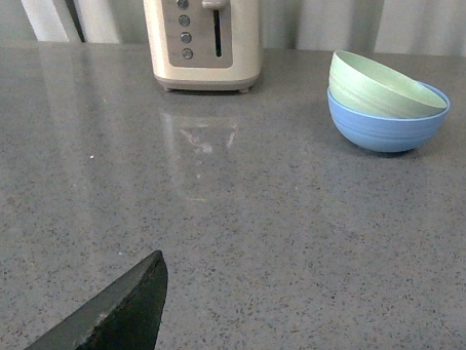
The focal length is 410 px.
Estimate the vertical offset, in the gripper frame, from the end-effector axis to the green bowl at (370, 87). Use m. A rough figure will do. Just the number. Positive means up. -0.05
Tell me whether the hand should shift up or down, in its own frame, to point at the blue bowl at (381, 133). down
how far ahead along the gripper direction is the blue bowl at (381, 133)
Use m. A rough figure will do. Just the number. 0.30
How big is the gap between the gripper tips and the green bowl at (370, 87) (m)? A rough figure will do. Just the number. 0.32
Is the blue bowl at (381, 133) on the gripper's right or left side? right
